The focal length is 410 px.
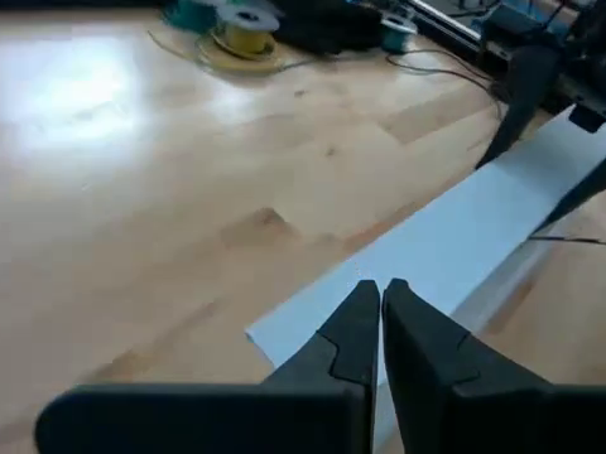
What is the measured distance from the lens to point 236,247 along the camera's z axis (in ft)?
0.893

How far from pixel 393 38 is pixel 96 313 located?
528 millimetres

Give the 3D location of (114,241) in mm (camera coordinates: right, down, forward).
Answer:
(-113, 9, 255)

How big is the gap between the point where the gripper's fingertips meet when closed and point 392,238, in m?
0.098

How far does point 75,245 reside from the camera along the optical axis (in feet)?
0.808

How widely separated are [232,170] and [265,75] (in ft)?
0.561

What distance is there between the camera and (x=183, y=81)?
0.396m

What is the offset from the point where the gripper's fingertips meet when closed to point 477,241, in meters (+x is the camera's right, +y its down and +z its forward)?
(0.073, -0.012, 0.101)

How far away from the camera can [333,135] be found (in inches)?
15.53

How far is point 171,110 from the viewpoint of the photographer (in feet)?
1.180

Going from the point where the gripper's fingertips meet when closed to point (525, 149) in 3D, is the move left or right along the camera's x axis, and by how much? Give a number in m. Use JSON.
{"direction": "right", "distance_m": 0.135}

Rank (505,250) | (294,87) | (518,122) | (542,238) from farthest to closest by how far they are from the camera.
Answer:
(294,87), (542,238), (518,122), (505,250)

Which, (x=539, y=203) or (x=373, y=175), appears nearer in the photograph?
(x=539, y=203)

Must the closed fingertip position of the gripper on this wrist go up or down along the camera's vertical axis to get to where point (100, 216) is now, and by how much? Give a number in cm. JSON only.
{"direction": "up", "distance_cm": 2.6}

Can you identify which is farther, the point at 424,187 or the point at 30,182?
the point at 424,187

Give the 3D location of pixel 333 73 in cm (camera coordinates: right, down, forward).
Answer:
(3.8, -18.4, 48.9)

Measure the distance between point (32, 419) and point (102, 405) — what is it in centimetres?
18.8

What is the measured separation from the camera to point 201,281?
0.816 feet

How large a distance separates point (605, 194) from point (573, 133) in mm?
228

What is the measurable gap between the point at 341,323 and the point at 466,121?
479 millimetres

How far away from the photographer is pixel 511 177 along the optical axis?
0.250m

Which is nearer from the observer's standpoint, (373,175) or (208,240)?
(208,240)

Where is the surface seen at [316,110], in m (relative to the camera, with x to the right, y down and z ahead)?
(0.014, -0.119, 0.419)

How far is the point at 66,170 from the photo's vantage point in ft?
0.933

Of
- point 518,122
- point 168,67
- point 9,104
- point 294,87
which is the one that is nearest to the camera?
point 518,122

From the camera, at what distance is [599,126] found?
271 mm

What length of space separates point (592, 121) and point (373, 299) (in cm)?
27.6
